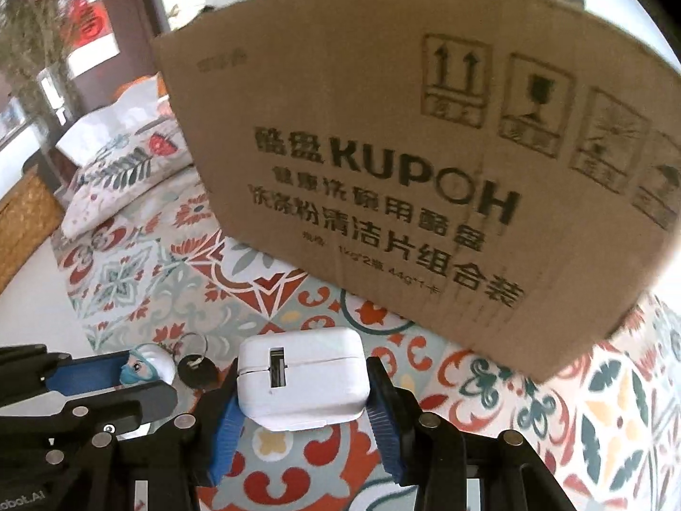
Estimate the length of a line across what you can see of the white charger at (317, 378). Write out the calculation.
Actual span ~ 4.2 cm
Edge pixels: (237, 387), (367, 373)
Span in pixels = sqrt((367 - 237)**2 + (387 - 373)**2) = 131 px
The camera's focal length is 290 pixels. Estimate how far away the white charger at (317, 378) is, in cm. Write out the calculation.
Distance = focal length * actual span / span in pixels = 290 * 4.2 / 131 = 9.3 cm
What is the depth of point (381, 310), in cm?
16.0
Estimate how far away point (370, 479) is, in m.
0.11
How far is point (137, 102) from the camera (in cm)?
24.9
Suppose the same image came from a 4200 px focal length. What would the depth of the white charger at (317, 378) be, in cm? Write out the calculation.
Distance = focal length * actual span / span in pixels = 4200 * 4.2 / 131 = 134.7 cm
